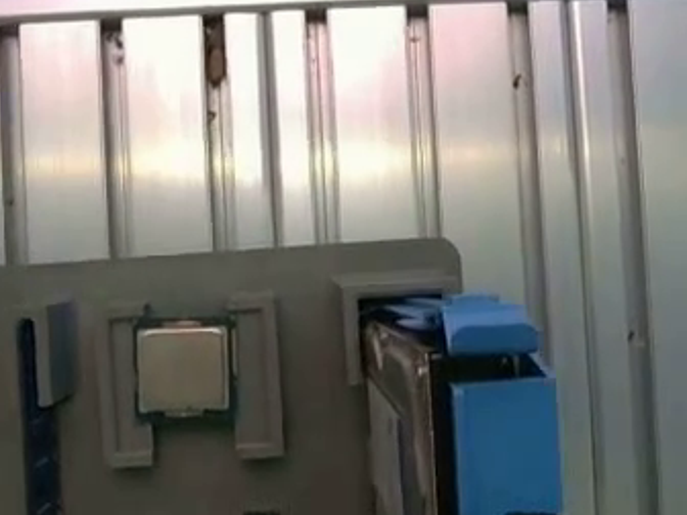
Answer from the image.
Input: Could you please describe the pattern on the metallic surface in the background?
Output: Vertical ridges and grooves
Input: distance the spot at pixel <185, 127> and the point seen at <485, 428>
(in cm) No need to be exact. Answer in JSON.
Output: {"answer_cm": 21}
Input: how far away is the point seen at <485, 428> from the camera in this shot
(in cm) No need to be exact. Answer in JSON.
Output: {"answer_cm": 14}
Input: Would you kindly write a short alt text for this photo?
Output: A grey board holding computer parts stands in front of a ribbed metal surface.
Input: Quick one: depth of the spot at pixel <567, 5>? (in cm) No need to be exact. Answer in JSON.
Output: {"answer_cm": 32}
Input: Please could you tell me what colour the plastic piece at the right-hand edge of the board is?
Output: The plastic piece is blue.
